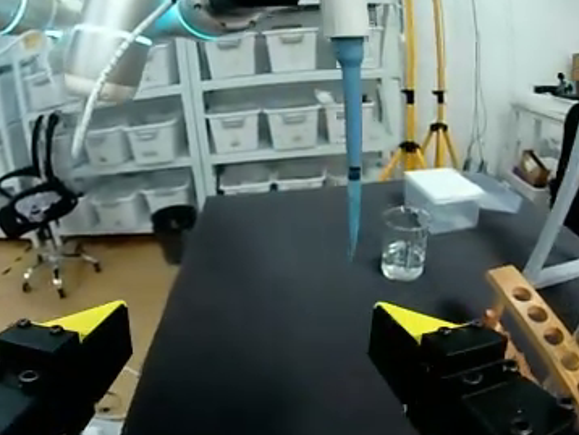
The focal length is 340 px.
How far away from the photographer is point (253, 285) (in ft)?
1.48

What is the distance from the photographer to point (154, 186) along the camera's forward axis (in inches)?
78.83

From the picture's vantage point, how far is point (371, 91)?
7.042 ft

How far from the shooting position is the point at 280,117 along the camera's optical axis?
172.6 cm

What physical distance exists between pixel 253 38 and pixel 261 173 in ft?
2.75

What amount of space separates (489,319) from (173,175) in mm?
2078

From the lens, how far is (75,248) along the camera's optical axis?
1.96 meters

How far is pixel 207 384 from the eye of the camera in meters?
0.30

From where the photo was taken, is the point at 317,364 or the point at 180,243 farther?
the point at 180,243

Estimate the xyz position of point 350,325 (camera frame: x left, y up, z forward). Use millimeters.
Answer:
(-70, -124, 373)

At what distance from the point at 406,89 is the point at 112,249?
2.02 meters

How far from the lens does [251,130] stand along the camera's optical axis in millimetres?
1796

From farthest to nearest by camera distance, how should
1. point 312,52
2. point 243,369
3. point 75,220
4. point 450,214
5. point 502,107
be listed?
point 502,107, point 75,220, point 312,52, point 450,214, point 243,369

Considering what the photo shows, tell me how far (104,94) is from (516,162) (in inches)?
118.05

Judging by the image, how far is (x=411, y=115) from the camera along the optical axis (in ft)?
5.58

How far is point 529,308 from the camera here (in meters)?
0.24

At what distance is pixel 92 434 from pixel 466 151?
2.83m

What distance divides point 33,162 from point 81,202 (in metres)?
0.44

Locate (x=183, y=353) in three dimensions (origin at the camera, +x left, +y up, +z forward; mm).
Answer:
(111, -151, 340)

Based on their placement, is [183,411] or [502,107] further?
[502,107]

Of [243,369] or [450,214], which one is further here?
[450,214]

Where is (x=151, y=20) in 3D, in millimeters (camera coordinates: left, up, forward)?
(138, 200, 285)

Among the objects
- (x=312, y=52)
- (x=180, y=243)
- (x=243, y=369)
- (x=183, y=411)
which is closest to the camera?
(x=183, y=411)
